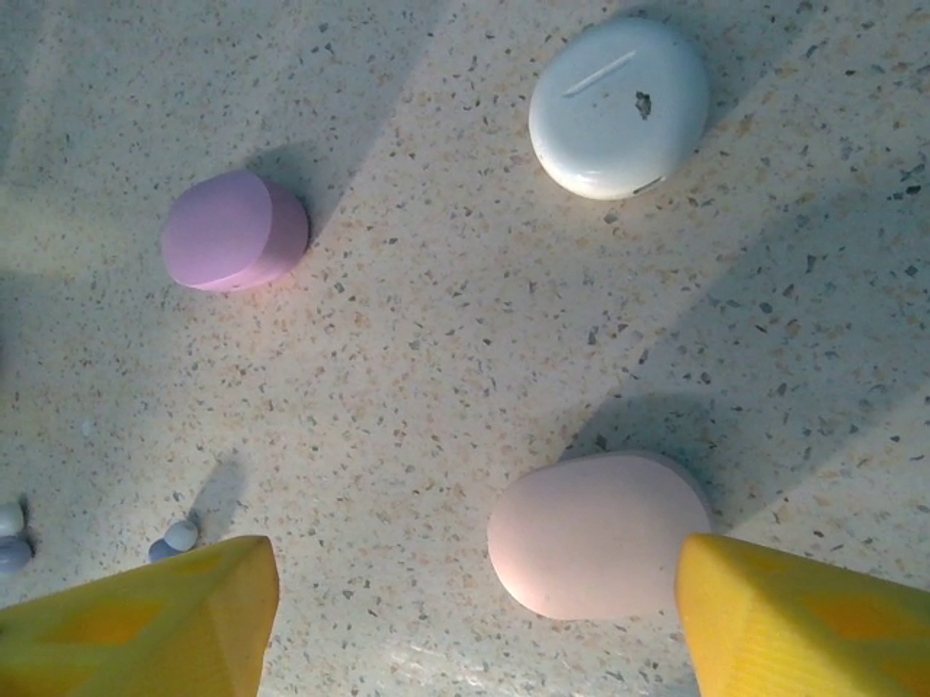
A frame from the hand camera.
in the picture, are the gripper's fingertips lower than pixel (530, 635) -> no
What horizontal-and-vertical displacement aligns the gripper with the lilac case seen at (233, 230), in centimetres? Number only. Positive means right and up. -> (-8.7, 2.2)
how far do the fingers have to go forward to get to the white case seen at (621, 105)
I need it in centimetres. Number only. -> 9.8
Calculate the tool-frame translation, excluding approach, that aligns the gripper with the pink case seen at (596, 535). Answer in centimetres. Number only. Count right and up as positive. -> (3.1, -3.3)
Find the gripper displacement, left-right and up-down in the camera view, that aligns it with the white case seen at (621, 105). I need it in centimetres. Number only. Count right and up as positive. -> (3.9, 6.5)
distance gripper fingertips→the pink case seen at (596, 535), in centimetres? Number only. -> 6.1
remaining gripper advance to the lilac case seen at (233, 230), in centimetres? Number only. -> 13.5
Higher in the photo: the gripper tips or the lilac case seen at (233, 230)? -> the lilac case seen at (233, 230)
